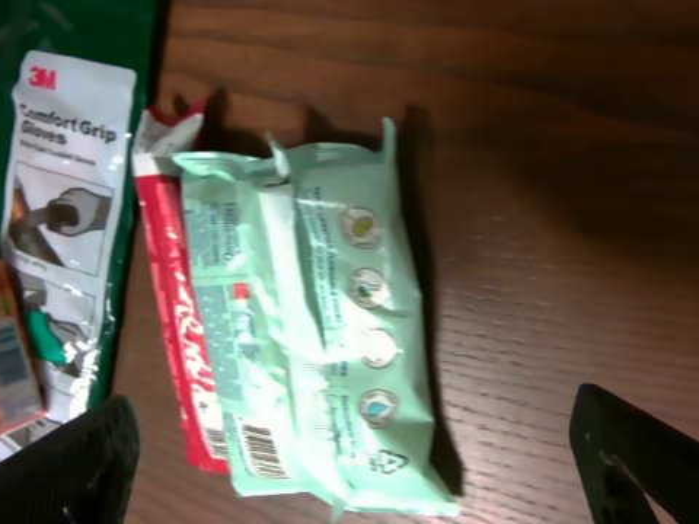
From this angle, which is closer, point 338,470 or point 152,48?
point 338,470

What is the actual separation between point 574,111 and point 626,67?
17 millimetres

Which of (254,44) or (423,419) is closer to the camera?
(423,419)

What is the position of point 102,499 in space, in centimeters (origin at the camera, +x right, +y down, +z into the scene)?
(-4.4, 4.2, 8.3)

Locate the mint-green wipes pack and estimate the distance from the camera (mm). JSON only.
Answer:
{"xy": [337, 335], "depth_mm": 146}

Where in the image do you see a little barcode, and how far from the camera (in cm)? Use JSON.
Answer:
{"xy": [259, 447], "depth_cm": 16.2}

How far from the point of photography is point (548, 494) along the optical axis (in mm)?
149

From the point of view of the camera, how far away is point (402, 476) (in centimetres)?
14.7

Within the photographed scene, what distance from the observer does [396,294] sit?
0.14 m

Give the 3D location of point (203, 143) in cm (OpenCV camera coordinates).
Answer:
(-5.7, -4.6, 18.2)

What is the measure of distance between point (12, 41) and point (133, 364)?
0.15 m

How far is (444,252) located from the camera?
153 millimetres

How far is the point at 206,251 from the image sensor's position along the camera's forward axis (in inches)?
6.06

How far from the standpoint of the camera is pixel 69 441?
0.241ft

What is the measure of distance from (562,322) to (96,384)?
0.632 ft

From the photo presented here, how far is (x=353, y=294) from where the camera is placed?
0.14 m

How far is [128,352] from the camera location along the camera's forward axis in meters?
0.21

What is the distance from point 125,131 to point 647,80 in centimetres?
17.9

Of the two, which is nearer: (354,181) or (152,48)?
(354,181)
